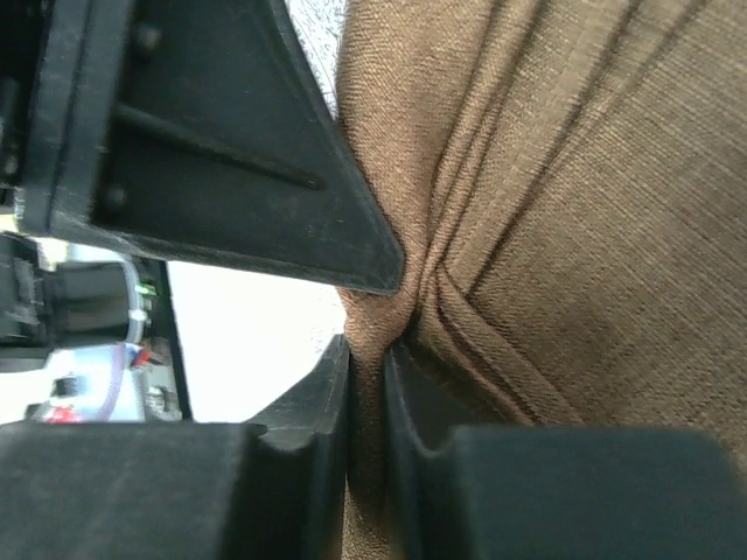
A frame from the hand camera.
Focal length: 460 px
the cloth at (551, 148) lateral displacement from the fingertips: right 0.041 metres
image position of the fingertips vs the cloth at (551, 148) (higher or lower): lower
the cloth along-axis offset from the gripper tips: 0.008 metres
